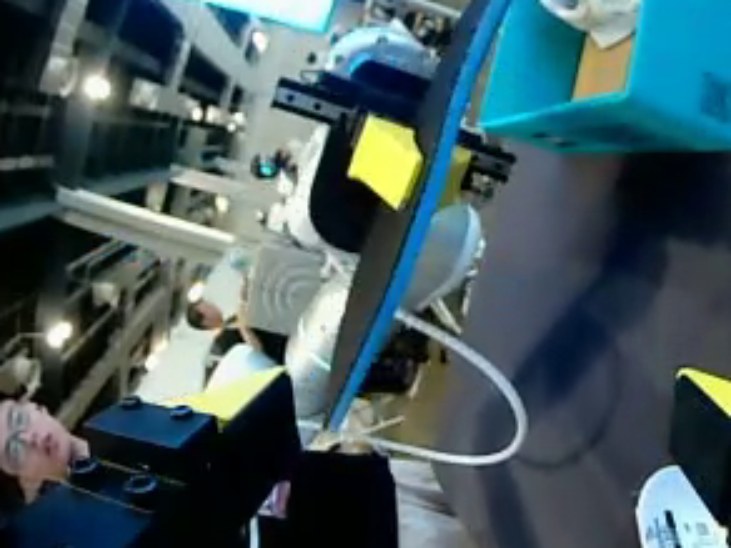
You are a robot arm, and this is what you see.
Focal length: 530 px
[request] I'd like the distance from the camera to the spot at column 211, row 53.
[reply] Roughly 6.52 meters.
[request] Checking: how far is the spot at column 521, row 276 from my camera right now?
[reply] Around 0.81 meters.
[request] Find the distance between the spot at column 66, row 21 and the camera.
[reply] It's 4.52 meters away.
